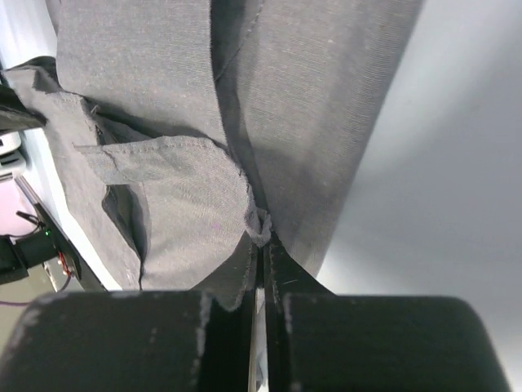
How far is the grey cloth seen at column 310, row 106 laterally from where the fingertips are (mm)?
Right by 20 mm.
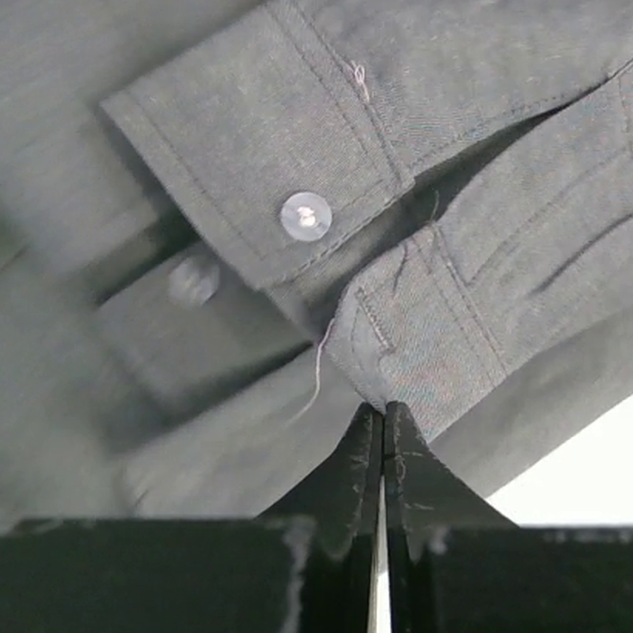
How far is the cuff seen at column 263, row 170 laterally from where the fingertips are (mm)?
Left by 29 mm.
